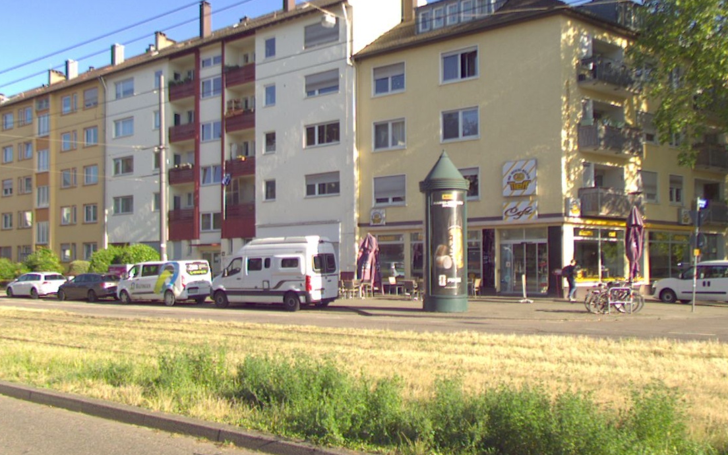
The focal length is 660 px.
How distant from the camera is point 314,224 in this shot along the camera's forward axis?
118ft

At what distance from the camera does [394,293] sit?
1331 inches

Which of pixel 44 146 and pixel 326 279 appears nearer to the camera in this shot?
pixel 326 279

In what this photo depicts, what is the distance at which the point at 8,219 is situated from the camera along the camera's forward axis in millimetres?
55647

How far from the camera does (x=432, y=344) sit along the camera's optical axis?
39.4 feet

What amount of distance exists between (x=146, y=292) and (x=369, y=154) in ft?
43.9

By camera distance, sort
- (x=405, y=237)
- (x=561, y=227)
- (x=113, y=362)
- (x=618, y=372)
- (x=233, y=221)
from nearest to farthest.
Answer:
(x=618, y=372), (x=113, y=362), (x=561, y=227), (x=405, y=237), (x=233, y=221)

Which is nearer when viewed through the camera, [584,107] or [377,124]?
[584,107]

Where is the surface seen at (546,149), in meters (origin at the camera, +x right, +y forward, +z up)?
(8.06, 29.86, 3.33)

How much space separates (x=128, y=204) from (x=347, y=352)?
39.6 meters

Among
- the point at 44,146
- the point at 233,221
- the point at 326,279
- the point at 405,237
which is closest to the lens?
the point at 326,279

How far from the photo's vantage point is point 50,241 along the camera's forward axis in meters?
50.9

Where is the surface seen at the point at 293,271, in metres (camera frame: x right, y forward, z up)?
(-2.66, 24.72, -1.61)

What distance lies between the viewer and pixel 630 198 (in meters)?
31.0

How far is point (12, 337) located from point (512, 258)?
888 inches

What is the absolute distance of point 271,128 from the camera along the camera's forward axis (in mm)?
38377

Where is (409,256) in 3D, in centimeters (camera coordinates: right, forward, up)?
(225, 3355, -143)

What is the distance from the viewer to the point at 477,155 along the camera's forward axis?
31.7 metres

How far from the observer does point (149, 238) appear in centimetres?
4435

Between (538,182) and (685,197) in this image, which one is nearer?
(538,182)

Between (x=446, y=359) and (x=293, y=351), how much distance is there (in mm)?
2674

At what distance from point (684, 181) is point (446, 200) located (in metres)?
19.6

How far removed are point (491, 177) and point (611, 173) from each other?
6273mm
